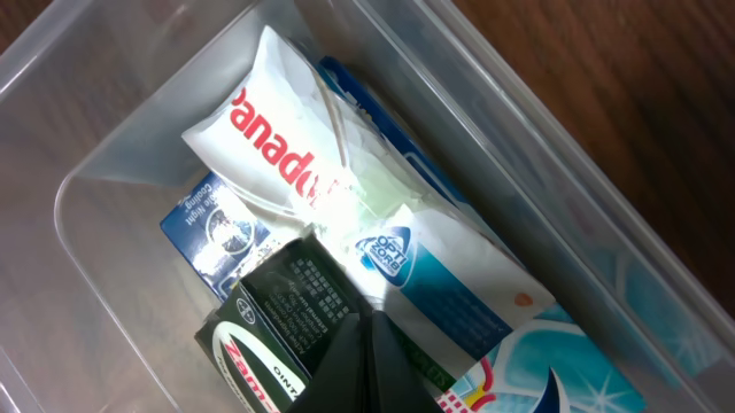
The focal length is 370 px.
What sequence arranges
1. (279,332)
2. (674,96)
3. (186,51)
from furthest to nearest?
(186,51), (674,96), (279,332)

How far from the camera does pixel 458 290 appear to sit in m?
0.104

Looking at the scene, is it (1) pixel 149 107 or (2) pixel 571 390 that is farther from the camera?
(1) pixel 149 107

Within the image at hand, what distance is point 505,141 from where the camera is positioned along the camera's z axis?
161 mm

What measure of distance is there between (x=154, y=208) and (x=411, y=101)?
13.5cm

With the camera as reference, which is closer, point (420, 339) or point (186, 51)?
point (420, 339)

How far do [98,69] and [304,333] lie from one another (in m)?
0.179

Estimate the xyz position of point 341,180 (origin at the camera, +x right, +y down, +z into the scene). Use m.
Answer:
(-0.006, -0.007, 0.107)

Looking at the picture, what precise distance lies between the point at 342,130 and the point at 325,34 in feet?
0.282

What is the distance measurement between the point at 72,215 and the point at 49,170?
27 mm

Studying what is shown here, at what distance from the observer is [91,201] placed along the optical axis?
18.8 centimetres

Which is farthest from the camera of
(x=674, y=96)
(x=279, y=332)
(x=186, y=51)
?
(x=186, y=51)

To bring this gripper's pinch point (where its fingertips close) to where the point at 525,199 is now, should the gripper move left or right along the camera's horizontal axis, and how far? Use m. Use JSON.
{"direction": "right", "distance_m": 0.070}

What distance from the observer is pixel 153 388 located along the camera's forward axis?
0.187 m

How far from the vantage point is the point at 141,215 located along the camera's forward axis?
0.185 m

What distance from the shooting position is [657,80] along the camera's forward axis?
15.2 centimetres

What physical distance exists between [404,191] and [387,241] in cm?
1.5

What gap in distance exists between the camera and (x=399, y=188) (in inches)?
4.13

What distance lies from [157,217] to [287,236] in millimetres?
106

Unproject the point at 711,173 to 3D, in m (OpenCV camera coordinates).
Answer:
(0.141, -0.013, 0.150)

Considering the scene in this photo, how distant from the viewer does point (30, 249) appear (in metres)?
0.194

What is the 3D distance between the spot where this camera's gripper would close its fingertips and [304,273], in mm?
24

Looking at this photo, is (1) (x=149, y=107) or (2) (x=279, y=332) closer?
(2) (x=279, y=332)

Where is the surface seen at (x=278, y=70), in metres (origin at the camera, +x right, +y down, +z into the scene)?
(-0.026, -0.040, 0.111)

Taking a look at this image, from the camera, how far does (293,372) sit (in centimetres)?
9.8

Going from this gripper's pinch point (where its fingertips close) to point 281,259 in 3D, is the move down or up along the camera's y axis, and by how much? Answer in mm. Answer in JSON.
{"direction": "up", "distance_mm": 19}

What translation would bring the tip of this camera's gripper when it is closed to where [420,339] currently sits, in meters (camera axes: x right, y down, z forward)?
(0.017, 0.004, 0.013)
